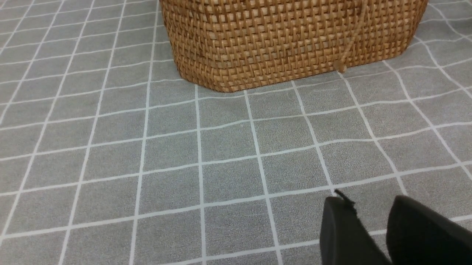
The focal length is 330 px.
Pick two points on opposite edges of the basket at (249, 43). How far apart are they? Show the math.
Physical size ≈ 23.8 cm
Opposite edges: (171, 46), (407, 46)
Apparent size = 407 - 171 = 236 px
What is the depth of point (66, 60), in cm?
39.5
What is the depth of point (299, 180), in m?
0.249
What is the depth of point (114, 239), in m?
0.228
